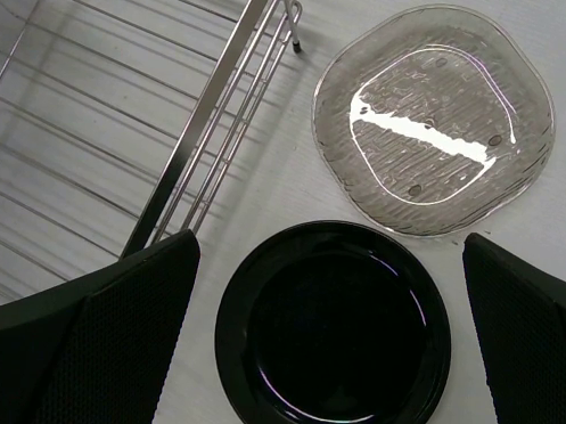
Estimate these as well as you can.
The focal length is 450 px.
Would cropping away the right half of this picture keep the pale translucent plate seen at (433, 112) in view? No
If the camera were level and pointing due south, would the pale translucent plate seen at (433, 112) be toward the west or east? West
